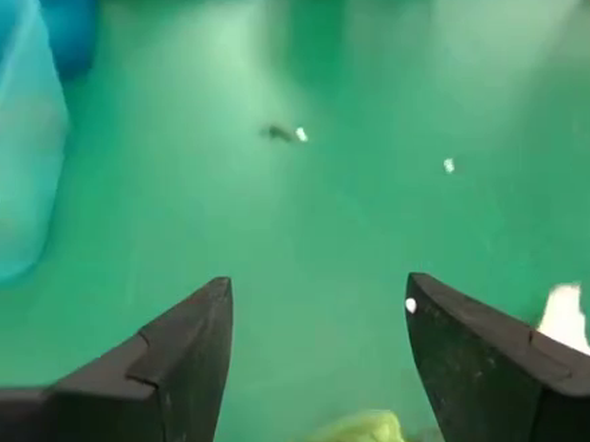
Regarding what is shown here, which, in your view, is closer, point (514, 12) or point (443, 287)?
point (443, 287)

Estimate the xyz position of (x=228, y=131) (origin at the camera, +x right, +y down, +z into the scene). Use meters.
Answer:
(-0.038, -0.050, 0.243)

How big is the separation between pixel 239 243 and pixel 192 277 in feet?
0.089

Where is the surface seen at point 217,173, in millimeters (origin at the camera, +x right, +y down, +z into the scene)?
(-40, -25, 223)

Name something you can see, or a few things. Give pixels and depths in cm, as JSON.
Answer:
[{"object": "green chili", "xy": [346, 437], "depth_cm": 14.2}]

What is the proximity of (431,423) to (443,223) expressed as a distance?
0.093m

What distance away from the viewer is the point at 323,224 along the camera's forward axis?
0.680ft

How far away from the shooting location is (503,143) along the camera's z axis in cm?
24.7

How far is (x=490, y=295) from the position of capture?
0.618ft

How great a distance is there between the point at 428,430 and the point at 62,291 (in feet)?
0.500

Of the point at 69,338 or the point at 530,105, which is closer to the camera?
the point at 69,338

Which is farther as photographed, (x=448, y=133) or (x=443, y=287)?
(x=448, y=133)

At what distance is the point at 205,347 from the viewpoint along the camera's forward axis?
0.083 meters

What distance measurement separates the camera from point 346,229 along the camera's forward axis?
206 mm

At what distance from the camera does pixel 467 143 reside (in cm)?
24.6

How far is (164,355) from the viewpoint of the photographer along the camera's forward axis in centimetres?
6.6

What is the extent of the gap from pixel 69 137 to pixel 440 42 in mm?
253

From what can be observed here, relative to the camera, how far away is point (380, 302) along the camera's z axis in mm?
184
